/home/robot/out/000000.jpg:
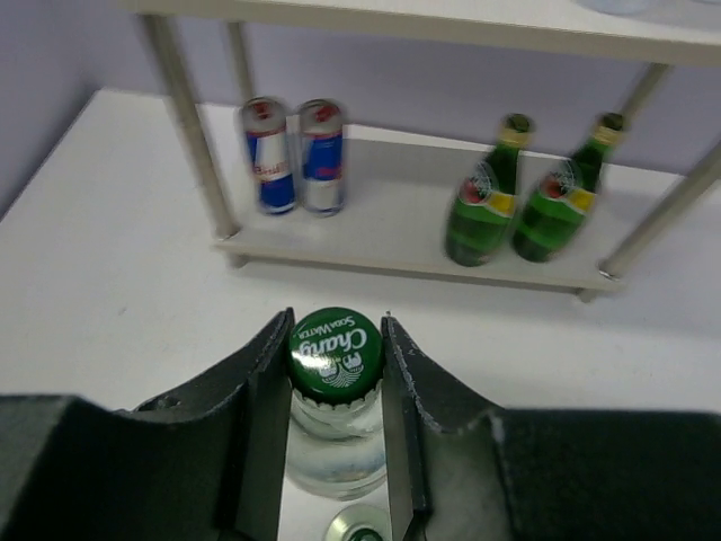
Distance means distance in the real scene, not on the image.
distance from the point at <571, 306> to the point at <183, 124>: 49 centimetres.
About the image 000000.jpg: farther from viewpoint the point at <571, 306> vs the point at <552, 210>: The point at <571, 306>.
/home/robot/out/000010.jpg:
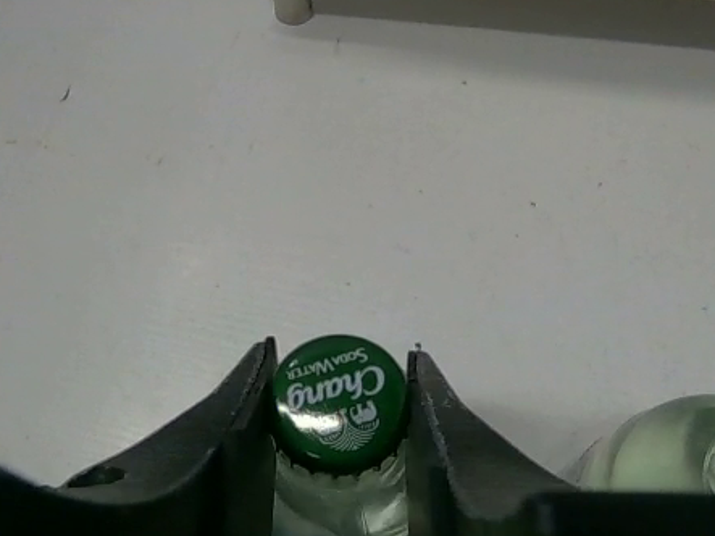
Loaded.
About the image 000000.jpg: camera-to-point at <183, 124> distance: 38 centimetres.
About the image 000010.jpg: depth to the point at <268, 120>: 37 centimetres.
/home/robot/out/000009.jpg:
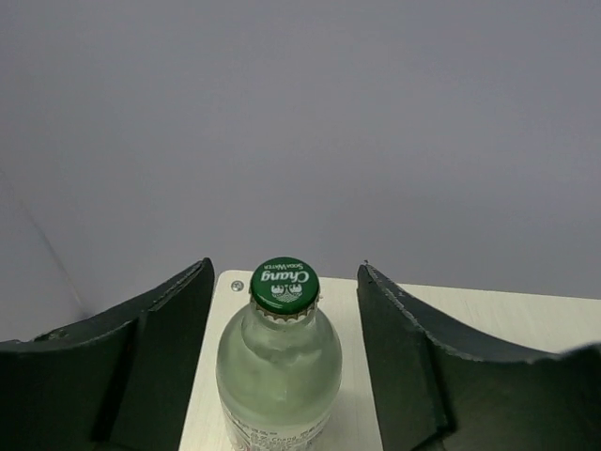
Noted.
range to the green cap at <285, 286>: 14 centimetres.
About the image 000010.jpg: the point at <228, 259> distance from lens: 32 centimetres.
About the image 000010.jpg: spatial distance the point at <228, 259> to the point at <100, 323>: 7 centimetres.
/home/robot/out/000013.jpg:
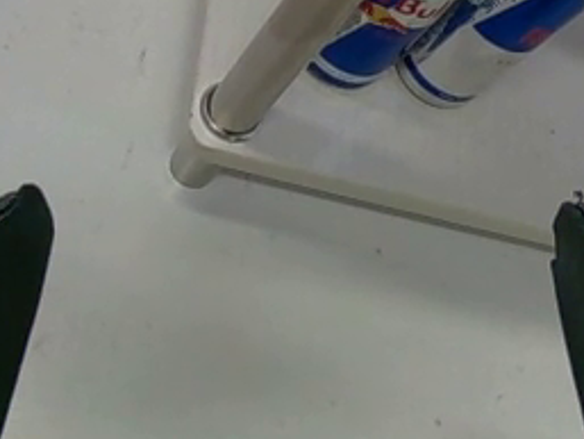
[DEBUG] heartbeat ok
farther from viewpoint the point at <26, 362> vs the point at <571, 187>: The point at <571, 187>.
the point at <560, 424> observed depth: 50 centimetres.
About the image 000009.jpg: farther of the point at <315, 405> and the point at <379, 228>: The point at <379, 228>.
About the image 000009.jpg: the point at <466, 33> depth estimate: 31 centimetres.
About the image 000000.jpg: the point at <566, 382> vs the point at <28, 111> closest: The point at <566, 382>.
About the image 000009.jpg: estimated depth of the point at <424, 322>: 9 centimetres.
